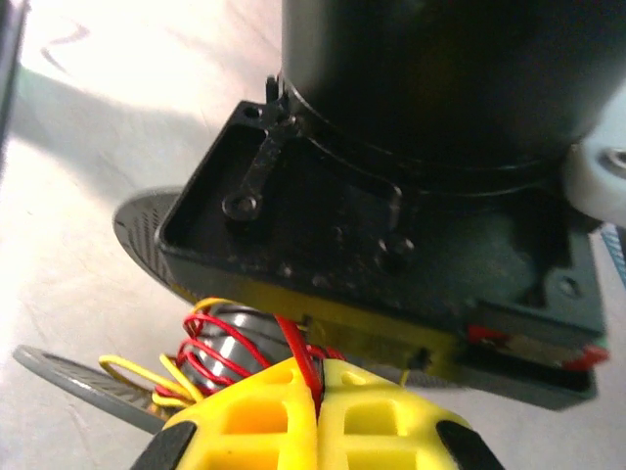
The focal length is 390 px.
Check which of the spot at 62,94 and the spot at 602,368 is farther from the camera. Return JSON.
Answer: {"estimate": "spot at 602,368"}
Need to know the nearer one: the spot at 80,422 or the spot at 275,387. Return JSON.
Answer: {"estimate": "spot at 275,387"}
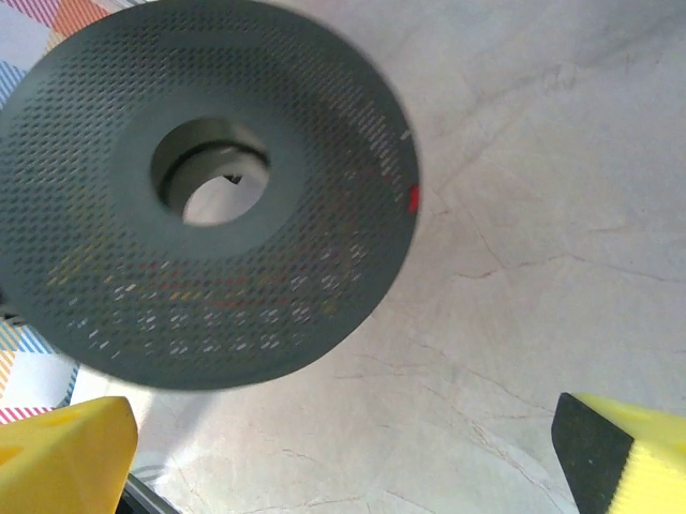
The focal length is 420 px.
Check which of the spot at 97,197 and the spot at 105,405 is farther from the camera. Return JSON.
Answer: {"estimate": "spot at 97,197"}
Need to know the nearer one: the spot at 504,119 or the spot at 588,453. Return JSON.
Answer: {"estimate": "spot at 588,453"}
